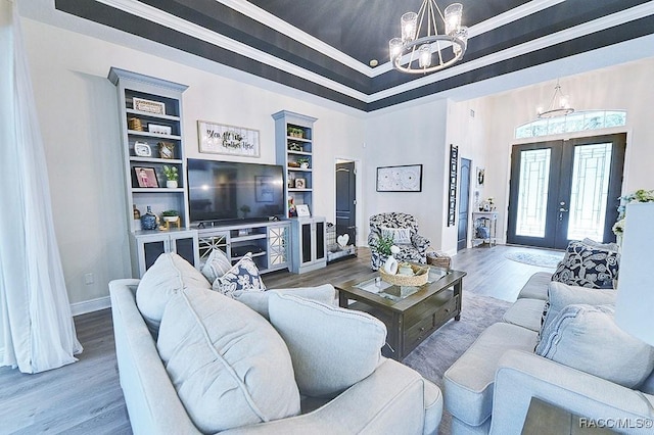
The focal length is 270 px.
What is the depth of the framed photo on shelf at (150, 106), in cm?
311.9
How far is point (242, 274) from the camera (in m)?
1.57
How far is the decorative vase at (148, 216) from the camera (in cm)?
310.2
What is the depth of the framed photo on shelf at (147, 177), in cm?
318.0
